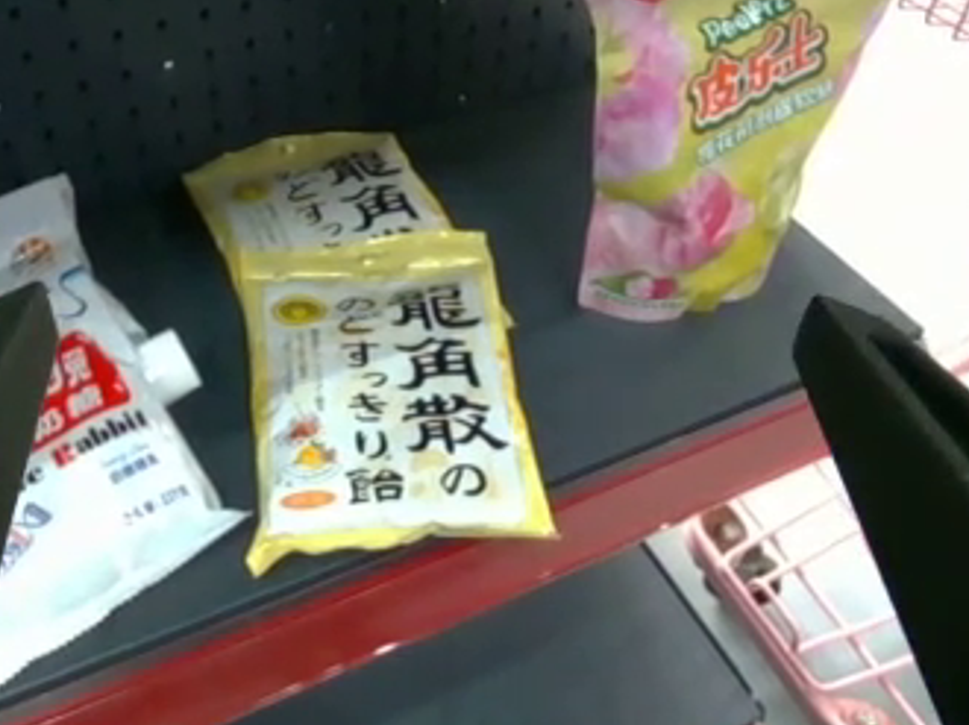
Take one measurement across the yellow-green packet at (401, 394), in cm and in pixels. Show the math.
Actual size ≈ 12.4 cm
Endpoints: (252, 413), (514, 380)
Apparent size = sqrt((514 - 252)^2 + (413 - 380)^2) = 264 px
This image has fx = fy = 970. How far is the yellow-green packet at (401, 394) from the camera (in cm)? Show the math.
Distance = focal length * actual size / apparent size = 970 * 12.4 / 264 = 45.6 cm
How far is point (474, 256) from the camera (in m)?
0.522
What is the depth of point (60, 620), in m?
0.391
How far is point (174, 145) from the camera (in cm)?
57.4
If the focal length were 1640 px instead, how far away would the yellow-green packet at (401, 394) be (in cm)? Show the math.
Distance = focal length * actual size / apparent size = 1640 * 12.4 / 264 = 77.0 cm
